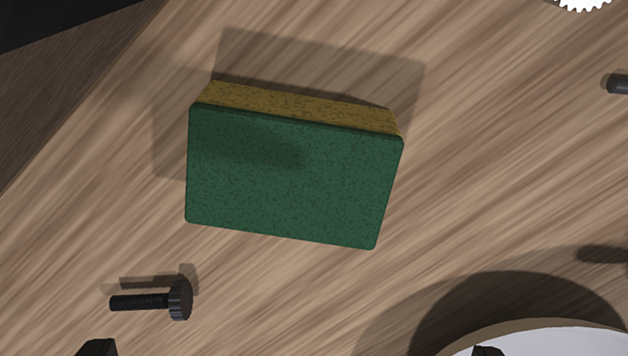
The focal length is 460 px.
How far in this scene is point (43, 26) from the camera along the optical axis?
0.41 meters

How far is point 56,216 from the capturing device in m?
0.27

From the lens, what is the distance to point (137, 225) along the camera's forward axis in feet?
0.88

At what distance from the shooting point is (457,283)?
0.928ft

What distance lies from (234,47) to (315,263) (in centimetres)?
13.4

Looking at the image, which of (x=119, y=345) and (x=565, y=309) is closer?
(x=565, y=309)

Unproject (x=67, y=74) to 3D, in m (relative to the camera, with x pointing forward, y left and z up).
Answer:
(1.093, 0.585, 0.246)

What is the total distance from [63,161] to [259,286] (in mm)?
134

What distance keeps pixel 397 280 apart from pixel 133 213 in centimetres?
16.2

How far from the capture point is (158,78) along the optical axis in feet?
0.74

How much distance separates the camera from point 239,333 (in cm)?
30.8

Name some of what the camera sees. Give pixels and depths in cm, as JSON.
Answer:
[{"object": "sponge", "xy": [289, 165], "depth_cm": 20.4}, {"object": "bolt", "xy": [171, 300], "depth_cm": 26.8}]

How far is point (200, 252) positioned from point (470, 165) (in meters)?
0.16

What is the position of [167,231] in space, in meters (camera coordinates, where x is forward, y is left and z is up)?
(0.270, 0.086, -0.032)

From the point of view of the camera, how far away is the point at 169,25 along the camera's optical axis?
0.703ft

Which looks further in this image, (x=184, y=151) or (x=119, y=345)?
(x=119, y=345)

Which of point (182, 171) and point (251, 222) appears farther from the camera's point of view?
point (182, 171)

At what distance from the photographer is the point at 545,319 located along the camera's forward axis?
25.5 centimetres
